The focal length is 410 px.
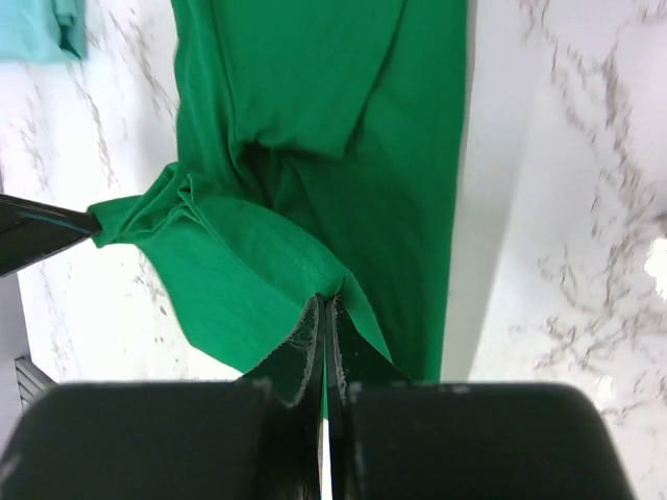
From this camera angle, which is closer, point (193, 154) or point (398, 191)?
point (398, 191)

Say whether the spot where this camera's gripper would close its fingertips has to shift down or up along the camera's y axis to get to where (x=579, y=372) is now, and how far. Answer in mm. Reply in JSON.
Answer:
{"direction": "down", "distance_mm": 39}

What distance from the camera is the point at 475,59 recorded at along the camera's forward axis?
0.195 metres

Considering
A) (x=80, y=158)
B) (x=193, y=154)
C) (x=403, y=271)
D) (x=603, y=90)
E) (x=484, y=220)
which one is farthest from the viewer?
(x=80, y=158)

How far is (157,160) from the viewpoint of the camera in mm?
348

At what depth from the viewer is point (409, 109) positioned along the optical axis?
0.698 ft

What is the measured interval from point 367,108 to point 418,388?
8.32 inches

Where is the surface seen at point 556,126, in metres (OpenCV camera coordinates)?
(0.102, -0.056, 0.183)

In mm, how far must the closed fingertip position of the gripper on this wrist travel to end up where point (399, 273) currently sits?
94

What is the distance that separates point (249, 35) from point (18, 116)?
38.9 centimetres

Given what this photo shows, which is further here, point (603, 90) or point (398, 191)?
point (398, 191)

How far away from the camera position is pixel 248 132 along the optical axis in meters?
0.256

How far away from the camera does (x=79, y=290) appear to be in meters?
0.486

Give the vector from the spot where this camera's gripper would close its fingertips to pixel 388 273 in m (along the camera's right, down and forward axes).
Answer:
(0.035, -0.008, 0.088)

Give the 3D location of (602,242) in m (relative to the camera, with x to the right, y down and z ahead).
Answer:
(0.123, -0.004, 0.182)

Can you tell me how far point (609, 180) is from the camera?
17.6 cm

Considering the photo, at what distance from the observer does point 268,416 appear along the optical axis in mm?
38

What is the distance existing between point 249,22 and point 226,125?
0.211 feet

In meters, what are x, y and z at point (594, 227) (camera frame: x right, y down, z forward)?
(0.119, -0.011, 0.183)

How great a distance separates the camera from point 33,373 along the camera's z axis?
0.642 m

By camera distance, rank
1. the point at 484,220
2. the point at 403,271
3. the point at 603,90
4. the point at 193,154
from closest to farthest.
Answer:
the point at 603,90
the point at 484,220
the point at 403,271
the point at 193,154

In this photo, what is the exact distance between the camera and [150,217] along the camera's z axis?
24.4 centimetres

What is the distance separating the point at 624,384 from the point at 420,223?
0.404ft

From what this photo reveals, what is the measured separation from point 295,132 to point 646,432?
0.770ft

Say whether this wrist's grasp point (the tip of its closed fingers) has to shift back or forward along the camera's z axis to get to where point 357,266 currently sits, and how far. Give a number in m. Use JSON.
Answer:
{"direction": "forward", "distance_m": 0.097}

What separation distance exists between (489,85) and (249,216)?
136mm

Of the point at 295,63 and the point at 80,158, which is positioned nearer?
the point at 295,63
